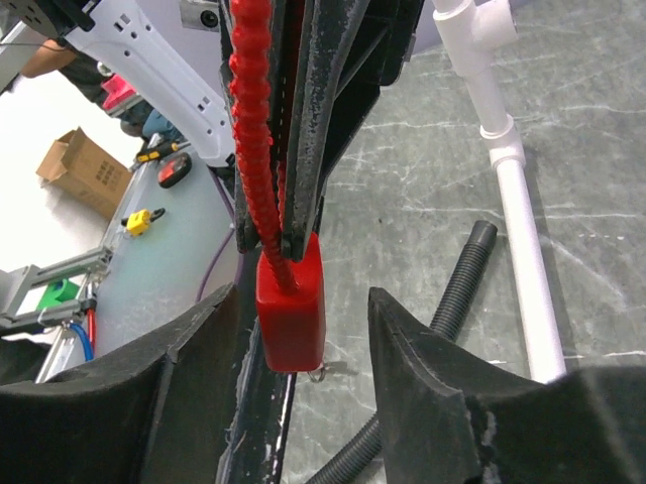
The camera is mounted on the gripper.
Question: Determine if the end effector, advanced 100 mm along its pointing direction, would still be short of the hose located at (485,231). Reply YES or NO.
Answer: YES

